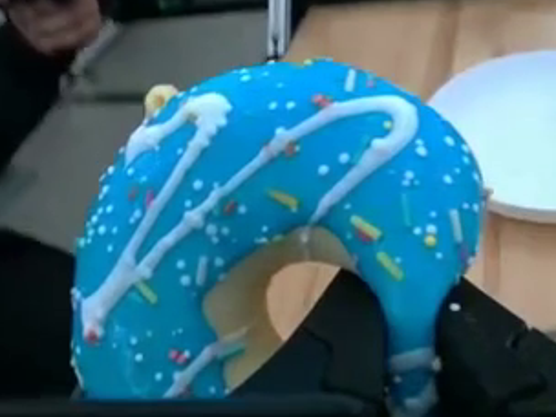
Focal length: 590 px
Q: I want to know how far the spot at pixel [147, 19] is from the camera. Say it as you would aloud.
A: Seventy-nine centimetres.
Q: How far from the camera would you say the spot at pixel [181, 361] is? Say it as you would aloud.
A: Ten centimetres.
Q: Checking: how far is the spot at pixel [187, 117] from my camera right now? Say it as you would aloud.
A: Ten centimetres.
Q: How far does the spot at pixel [245, 308] lie from the point of view of this shot? Say it as you would aloud.
A: Ten centimetres.
Q: Guess how far the spot at pixel [249, 238] is from the lens. Say it as you would aloud.
A: Nine centimetres.
